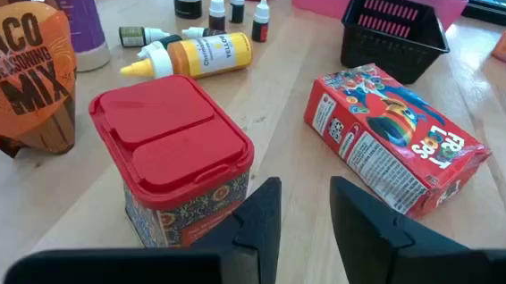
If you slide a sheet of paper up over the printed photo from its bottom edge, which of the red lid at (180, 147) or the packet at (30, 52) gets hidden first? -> the red lid
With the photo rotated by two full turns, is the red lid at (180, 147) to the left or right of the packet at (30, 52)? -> right
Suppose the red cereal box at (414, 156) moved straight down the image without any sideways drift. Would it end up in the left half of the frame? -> no
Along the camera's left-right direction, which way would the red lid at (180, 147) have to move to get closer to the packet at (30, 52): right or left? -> left
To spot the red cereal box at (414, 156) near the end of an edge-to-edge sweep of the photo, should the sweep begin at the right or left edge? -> left
